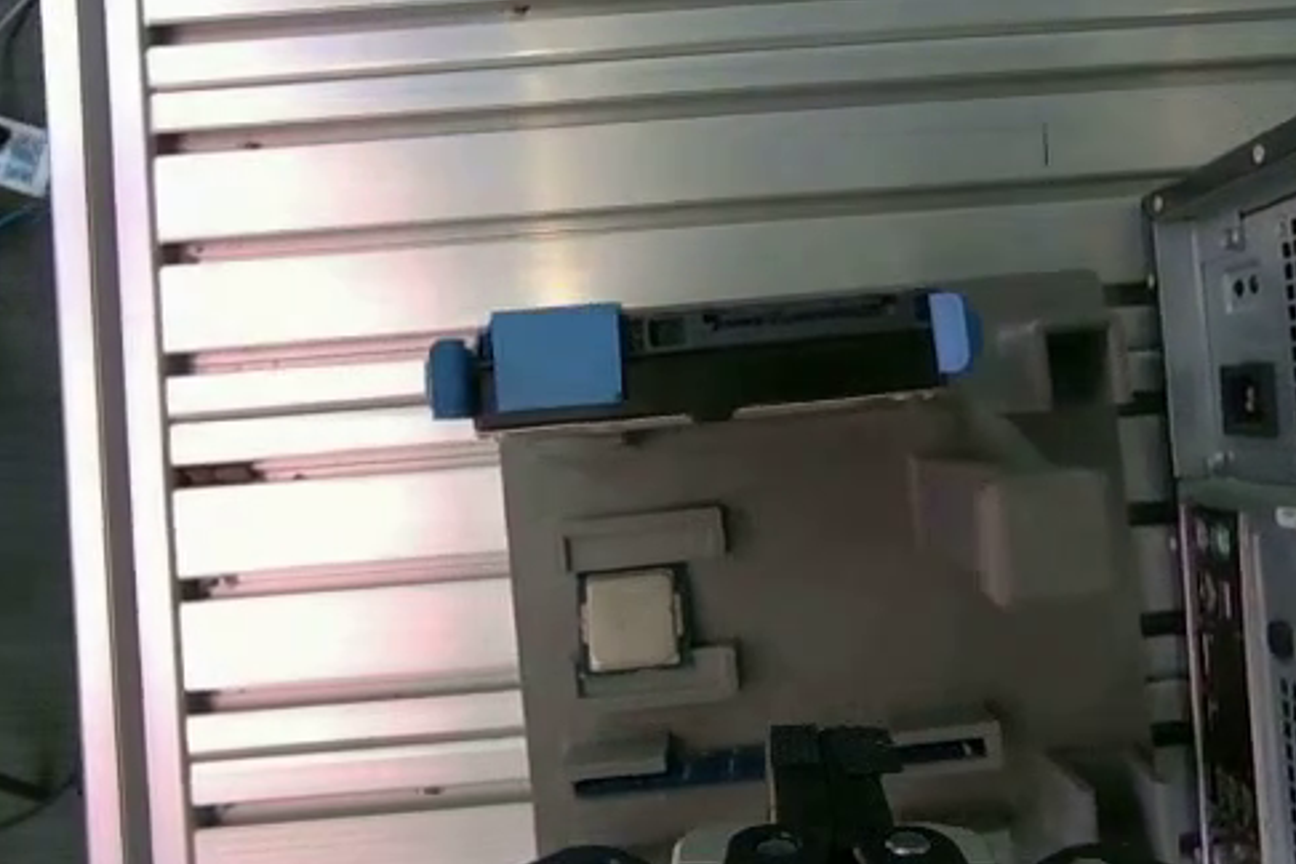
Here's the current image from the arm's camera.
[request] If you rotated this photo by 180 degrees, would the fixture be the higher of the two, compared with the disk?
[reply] Yes
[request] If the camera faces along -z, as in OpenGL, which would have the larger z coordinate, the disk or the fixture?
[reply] The disk
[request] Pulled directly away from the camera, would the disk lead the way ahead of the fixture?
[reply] No
